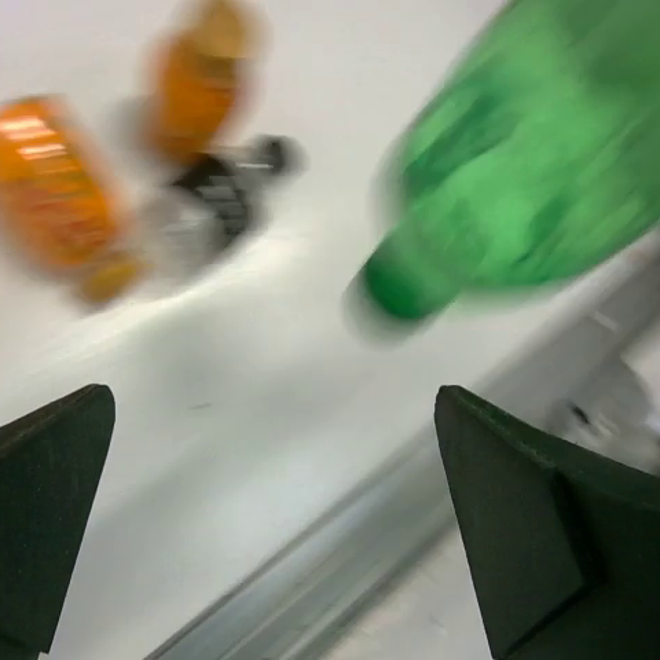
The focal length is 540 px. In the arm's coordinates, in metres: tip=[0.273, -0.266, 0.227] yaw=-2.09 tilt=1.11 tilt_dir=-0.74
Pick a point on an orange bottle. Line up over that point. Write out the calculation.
Orange bottle: pixel (200, 76)
Where the gripper would land: (151, 418)
Error right in the picture ≈ 0.005 m
Error up in the picture ≈ 0.185 m
Picture right, in the arm's axes = (cos(yaw), sin(yaw)) = (cos(-2.09), sin(-2.09)) = (-0.496, -0.868)
Picture up, in the arm's axes = (-sin(yaw), cos(yaw)) = (0.868, -0.496)
Move = error right · picture right + error up · picture up = 0.005 · (-0.496, -0.868) + 0.185 · (0.868, -0.496) = (0.158, -0.096) m
New position = tip + move = (0.273, -0.266) + (0.158, -0.096) = (0.431, -0.362) m
Distance to move = √(0.158² + (-0.096)²) = 0.185 m
Lined up already (within 0.02 m)? 0.185 ≥ 0.02, so no
